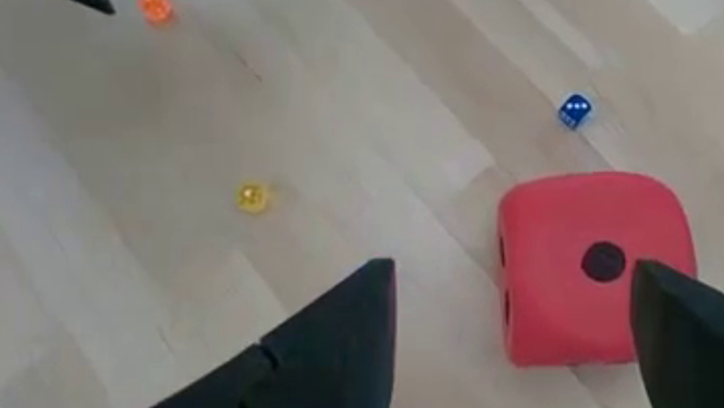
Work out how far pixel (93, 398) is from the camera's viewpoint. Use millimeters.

It's roughly 362 millimeters from the lens.

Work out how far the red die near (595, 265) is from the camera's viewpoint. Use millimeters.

It's roughly 262 millimeters from the lens.

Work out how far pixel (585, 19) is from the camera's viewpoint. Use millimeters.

It's roughly 382 millimeters from the lens.

